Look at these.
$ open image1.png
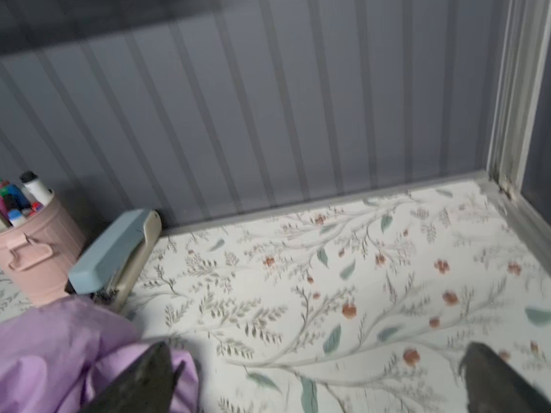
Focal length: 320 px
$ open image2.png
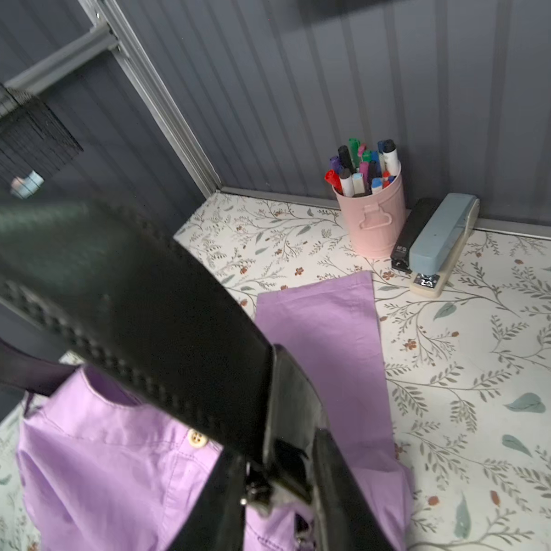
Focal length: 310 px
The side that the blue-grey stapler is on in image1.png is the left.
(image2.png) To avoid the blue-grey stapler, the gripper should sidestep left.
